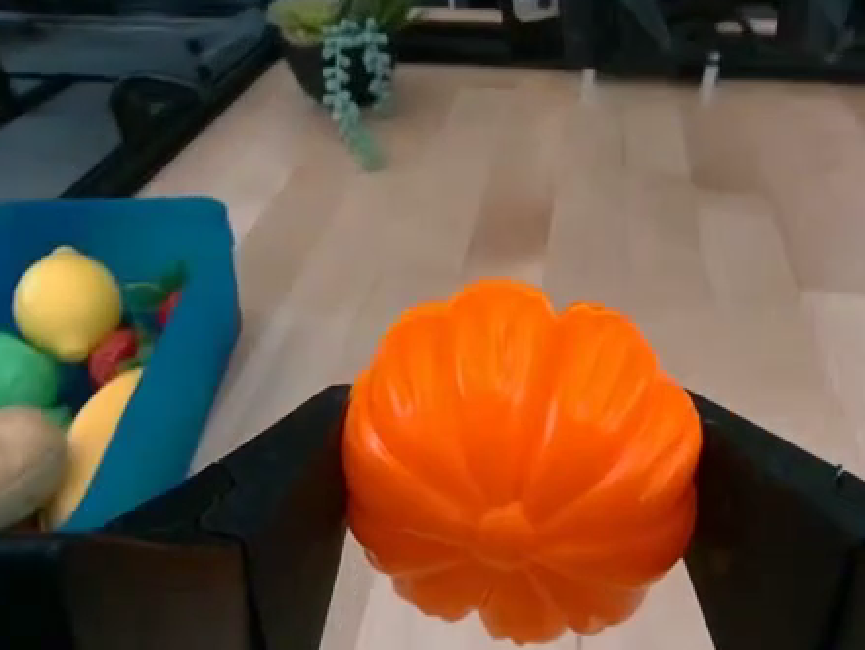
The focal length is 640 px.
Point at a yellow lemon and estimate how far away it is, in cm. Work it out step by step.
Position in the image: (67, 296)
Edges: (29, 340), (102, 267)
Span in the image = √((102 - 29)² + (340 - 267)²) = 103 px
Physical span ≈ 4.4 cm
Distance = focal length × physical span / span in the image = 640 × 4.4 / 103 = 27.3 cm
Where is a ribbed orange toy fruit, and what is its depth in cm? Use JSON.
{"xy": [523, 427], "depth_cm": 7.4}
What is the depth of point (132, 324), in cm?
30.2
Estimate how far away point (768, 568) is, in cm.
7.1
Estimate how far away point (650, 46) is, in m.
0.244
